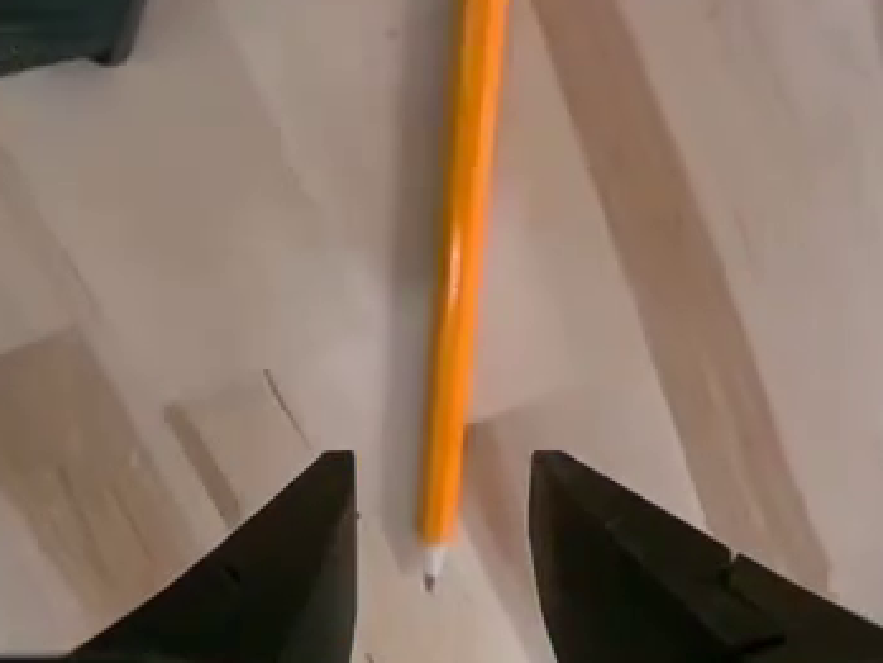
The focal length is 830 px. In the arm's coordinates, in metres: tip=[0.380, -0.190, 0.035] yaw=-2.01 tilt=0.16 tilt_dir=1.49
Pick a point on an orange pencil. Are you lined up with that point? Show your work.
Orange pencil: at (456, 213)
Where the gripper would land: (472, 361)
Error right in the picture ≈ -0.005 m
Error up in the picture ≈ 0.027 m
Picture right, in the arm's axes = (cos(yaw), sin(yaw)) = (cos(-2.01), sin(-2.01)) = (-0.425, -0.905)
Picture up, in the arm's axes = (-sin(yaw), cos(yaw)) = (0.905, -0.425)
Move = error right · picture right + error up · picture up = -0.005 · (-0.425, -0.905) + 0.027 · (0.905, -0.425) = (0.027, -0.007) m
Target = tip + move = (0.380, -0.190) + (0.027, -0.007) = (0.407, -0.197) m
Distance to move = √(0.027² + (-0.007)²) = 0.028 m
Lined up (within 0.02 m)? 0.028 ≥ 0.02, so no
